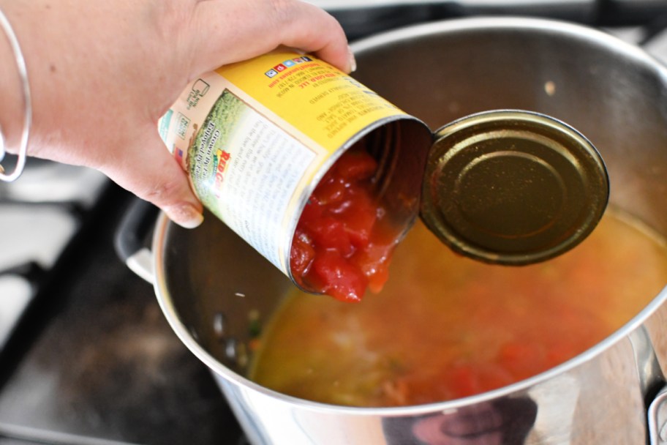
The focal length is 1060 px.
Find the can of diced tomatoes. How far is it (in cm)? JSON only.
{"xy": [292, 152], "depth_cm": 37.0}
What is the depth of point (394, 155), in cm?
46.3
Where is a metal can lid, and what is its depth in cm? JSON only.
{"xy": [513, 187], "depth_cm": 45.4}
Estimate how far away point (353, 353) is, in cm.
53.3
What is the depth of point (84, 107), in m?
0.357
